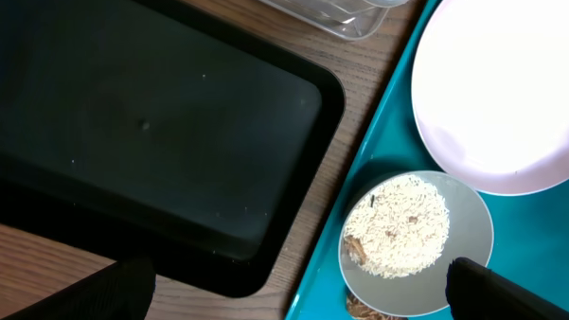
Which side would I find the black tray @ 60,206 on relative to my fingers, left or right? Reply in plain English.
In this image, the black tray @ 60,206 sits on the gripper's left.

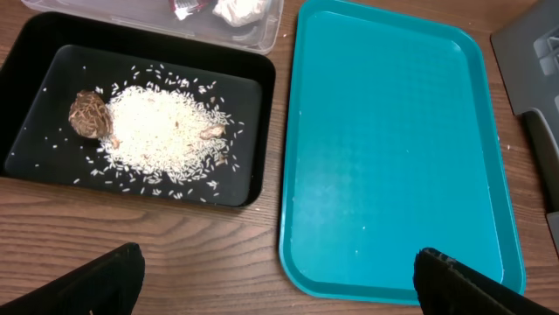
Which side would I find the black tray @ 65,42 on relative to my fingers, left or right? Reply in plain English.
In this image, the black tray @ 65,42 sits on the gripper's left.

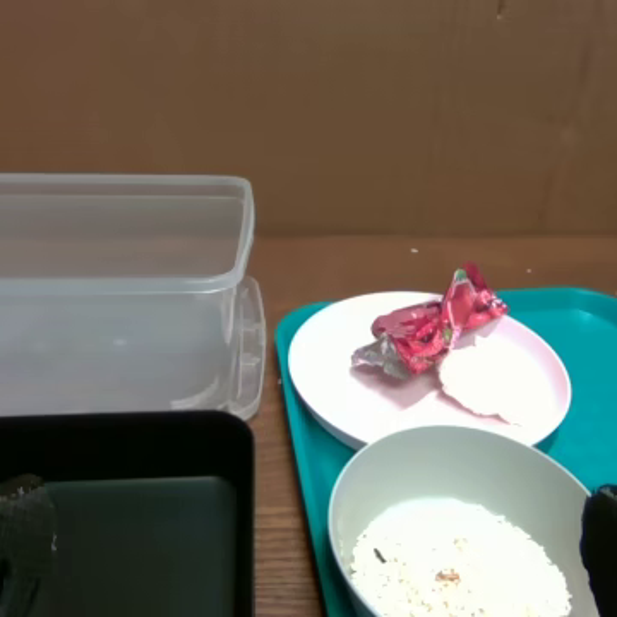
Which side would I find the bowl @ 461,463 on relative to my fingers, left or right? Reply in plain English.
In this image, the bowl @ 461,463 sits on the gripper's right.

